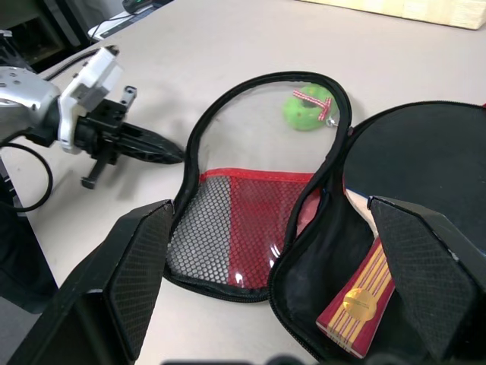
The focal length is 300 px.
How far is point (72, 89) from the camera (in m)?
0.288
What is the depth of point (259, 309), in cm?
21.9
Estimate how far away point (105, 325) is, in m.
0.062
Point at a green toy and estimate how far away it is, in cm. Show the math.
Pixel: (311, 109)
Edges: (283, 112), (335, 102)
Span in pixels = sqrt((335 - 283)^2 + (112 - 102)^2) = 53 px
True span: about 5.7 cm
Depth = focal length * true span / span in pixels = 300 * 5.7 / 53 = 32.3 cm
